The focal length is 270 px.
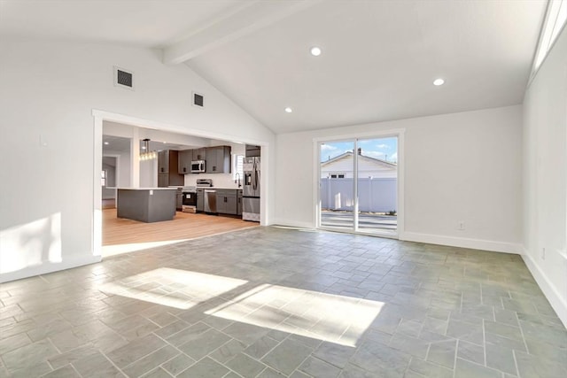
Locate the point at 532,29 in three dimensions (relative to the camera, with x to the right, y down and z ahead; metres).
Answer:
(2.70, -1.73, 2.97)

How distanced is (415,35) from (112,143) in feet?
34.6

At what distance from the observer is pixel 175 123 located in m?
4.72

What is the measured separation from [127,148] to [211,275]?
10409 mm

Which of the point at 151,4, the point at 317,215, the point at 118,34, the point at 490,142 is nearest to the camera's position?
the point at 151,4

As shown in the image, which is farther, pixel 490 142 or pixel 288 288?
pixel 490 142

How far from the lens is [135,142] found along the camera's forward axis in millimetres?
7988

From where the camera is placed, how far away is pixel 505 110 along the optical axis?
172 inches

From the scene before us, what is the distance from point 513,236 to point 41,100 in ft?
22.3

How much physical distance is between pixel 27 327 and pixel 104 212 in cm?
855

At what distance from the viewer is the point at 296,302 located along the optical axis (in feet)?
8.29

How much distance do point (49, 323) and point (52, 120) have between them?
2414 mm

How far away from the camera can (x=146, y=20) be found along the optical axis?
325 centimetres

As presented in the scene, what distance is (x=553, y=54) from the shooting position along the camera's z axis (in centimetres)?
260

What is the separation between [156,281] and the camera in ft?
9.93

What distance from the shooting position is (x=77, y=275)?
321cm

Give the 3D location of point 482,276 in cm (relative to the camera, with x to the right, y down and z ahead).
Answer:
(235, 104, 324)

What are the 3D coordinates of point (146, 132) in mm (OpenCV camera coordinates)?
(-4163, -1724, 8328)

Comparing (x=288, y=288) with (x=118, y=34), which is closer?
(x=288, y=288)

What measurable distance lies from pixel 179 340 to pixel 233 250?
2.49 metres

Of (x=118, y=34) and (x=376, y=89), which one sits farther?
(x=376, y=89)

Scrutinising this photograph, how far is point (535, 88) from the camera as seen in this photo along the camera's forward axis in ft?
10.9

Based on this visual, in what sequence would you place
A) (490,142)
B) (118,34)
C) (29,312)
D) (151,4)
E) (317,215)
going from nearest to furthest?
1. (29,312)
2. (151,4)
3. (118,34)
4. (490,142)
5. (317,215)
